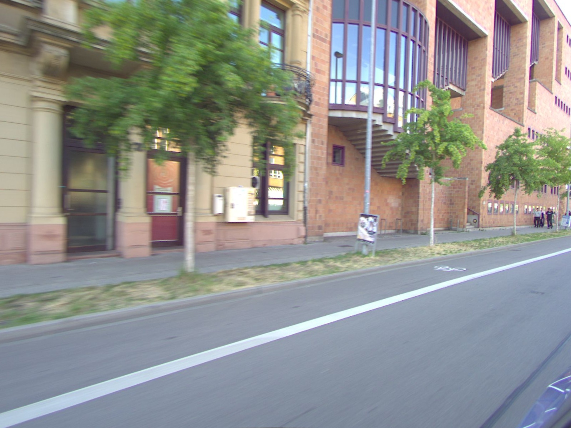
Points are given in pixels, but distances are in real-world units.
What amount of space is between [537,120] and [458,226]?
16584 mm

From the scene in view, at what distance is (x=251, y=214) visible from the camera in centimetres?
1097

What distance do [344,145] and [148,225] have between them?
977 cm

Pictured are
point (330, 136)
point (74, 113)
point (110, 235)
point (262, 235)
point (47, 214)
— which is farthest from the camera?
point (330, 136)

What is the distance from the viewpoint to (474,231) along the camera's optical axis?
21.6 m

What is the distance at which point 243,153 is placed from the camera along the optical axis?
36.0 ft

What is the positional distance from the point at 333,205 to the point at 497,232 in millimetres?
12315

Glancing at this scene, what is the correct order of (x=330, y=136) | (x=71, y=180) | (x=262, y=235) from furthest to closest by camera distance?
(x=330, y=136) → (x=262, y=235) → (x=71, y=180)

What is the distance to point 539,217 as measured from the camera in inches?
1245

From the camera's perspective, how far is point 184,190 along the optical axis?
10.3 metres

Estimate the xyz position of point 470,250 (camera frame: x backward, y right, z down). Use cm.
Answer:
(-1310, 671, 128)

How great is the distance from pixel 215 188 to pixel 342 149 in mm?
7765

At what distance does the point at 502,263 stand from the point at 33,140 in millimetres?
12534

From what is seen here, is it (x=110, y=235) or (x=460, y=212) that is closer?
(x=110, y=235)

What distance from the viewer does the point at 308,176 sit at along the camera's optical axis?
1308cm

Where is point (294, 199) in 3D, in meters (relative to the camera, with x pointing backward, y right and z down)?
(-12.68, 0.33, -0.49)

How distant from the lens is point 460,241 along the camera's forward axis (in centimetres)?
1553

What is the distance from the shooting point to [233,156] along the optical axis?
10.7 metres

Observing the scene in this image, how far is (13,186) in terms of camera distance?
284 inches

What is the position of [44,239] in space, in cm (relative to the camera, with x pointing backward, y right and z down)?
(-736, -512, 51)

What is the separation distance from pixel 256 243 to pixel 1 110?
23.5 ft
